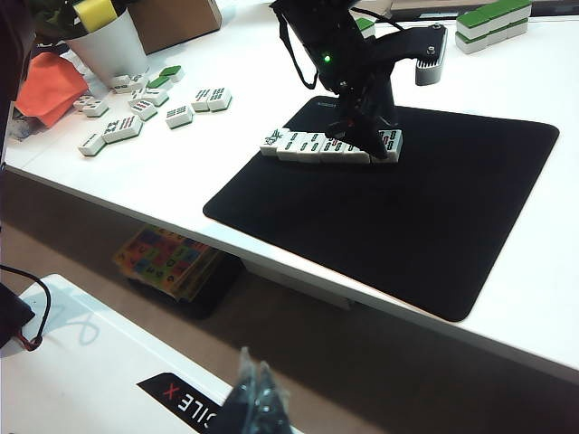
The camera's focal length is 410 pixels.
<question>What's the camera depth reading for the spot at pixel (74,321) (cm)?</question>
<answer>~47.6 cm</answer>
<question>Any idea how far the spot at pixel (87,258) is from the spot at pixel (438,409) (cm)?</question>
<answer>~149.7 cm</answer>
<question>The spot at pixel (429,281) further away than the spot at pixel (87,258)? (yes/no)</question>
<answer>no</answer>
